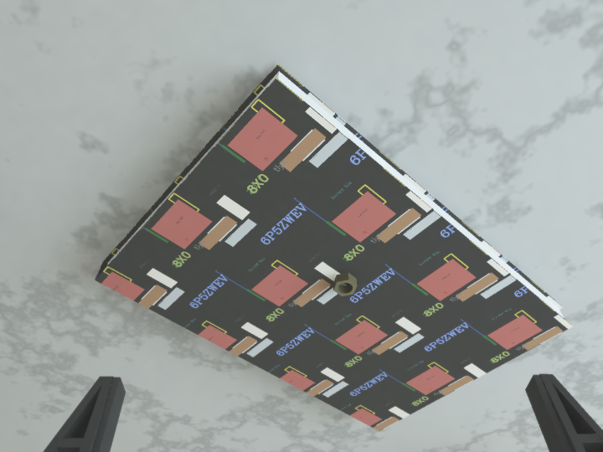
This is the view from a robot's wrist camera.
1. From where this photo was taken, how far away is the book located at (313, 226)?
22.3 cm.
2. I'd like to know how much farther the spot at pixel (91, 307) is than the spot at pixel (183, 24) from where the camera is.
9.1 cm.
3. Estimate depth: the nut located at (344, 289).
24.3 cm.
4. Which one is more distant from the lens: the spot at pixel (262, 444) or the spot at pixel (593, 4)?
The spot at pixel (262, 444).
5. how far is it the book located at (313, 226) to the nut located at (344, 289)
3.9 cm.
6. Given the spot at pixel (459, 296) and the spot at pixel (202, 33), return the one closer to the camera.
The spot at pixel (202, 33).
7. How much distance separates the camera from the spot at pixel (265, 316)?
25.9 cm.
